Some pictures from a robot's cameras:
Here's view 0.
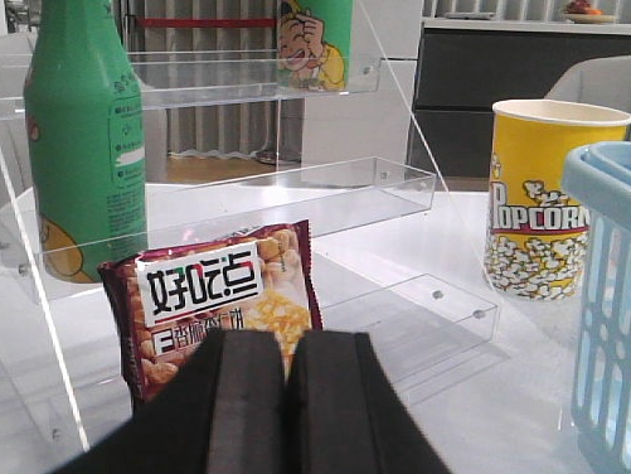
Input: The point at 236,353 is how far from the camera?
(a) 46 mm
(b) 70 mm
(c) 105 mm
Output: c
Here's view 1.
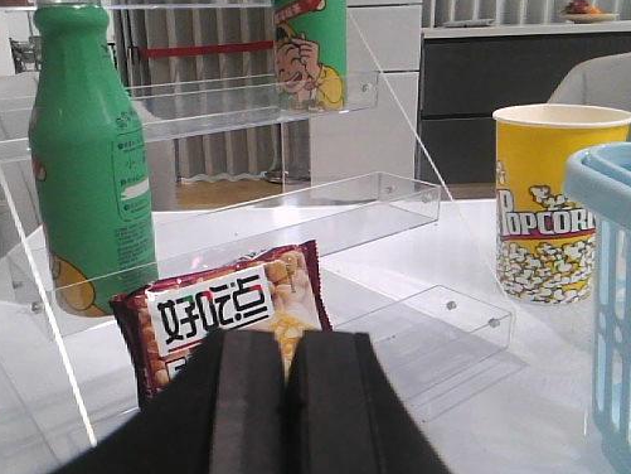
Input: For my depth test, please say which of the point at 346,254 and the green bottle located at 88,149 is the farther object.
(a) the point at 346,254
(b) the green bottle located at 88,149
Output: a
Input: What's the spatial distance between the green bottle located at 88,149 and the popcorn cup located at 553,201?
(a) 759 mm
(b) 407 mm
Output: b
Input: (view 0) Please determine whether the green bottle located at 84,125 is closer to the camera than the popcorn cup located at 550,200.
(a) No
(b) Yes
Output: b
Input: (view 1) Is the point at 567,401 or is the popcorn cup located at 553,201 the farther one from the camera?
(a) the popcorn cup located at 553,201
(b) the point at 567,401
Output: a
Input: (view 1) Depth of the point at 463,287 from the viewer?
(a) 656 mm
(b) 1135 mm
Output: a
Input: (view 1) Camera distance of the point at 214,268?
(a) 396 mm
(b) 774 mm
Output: a
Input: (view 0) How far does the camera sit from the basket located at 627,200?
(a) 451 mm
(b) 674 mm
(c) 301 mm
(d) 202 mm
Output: c
